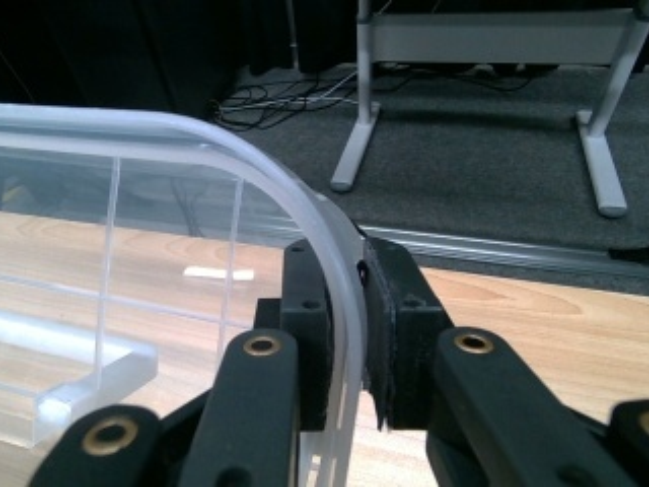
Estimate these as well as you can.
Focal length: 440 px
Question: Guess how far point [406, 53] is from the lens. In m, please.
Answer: approximately 1.434 m

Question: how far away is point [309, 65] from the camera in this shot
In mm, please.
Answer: approximately 1939 mm

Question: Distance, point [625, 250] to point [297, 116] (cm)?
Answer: approximately 116.9 cm

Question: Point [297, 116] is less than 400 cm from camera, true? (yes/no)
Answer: yes

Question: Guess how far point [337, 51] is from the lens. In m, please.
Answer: approximately 1.895 m

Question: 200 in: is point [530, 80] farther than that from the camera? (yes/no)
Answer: no

